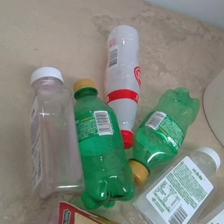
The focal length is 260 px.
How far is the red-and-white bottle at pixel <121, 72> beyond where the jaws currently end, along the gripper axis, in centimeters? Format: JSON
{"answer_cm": 28.4}
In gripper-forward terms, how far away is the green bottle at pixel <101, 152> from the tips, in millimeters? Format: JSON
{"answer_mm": 154}
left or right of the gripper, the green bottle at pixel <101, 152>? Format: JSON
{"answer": "left"}
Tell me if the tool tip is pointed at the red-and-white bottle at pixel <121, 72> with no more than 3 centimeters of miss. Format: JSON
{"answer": false}
